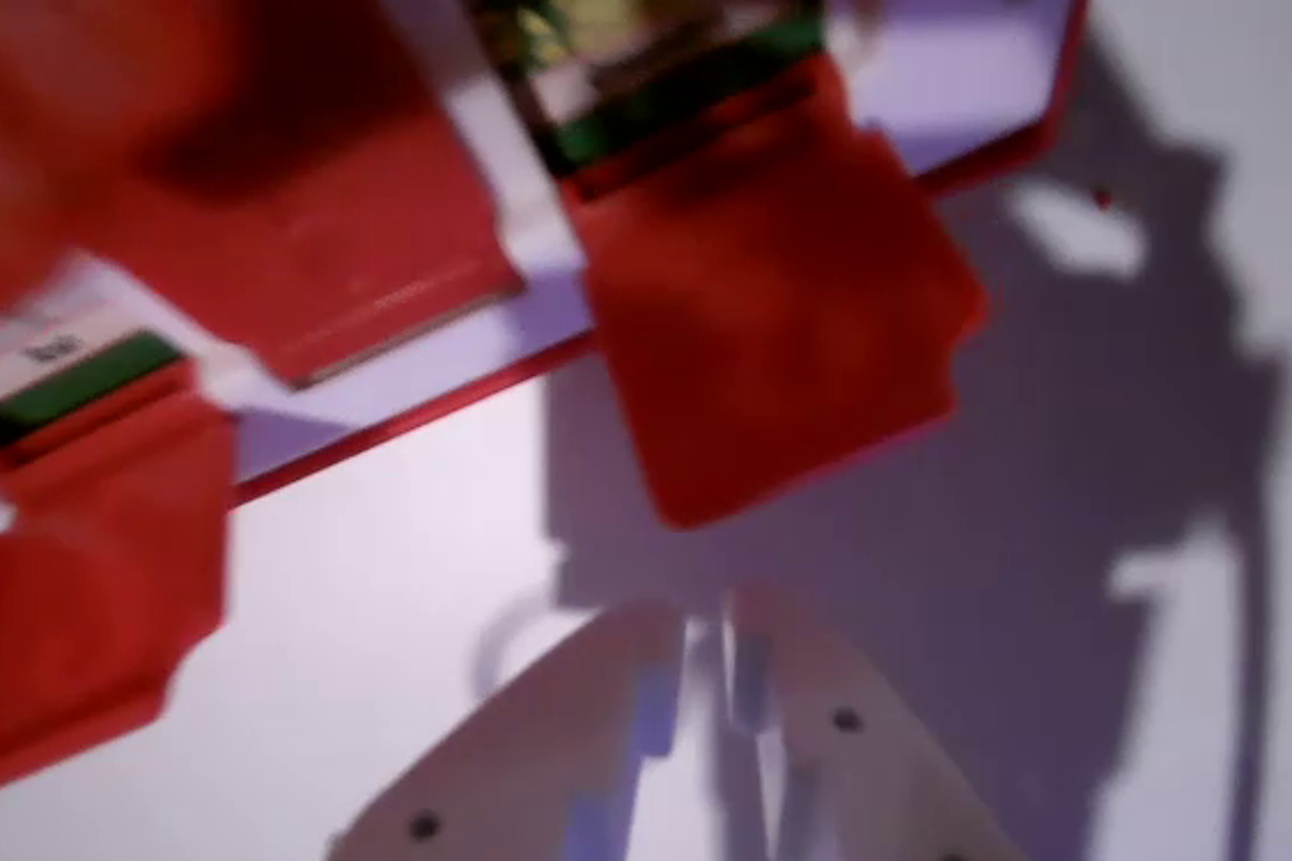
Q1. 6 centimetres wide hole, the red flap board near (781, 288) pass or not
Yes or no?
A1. yes

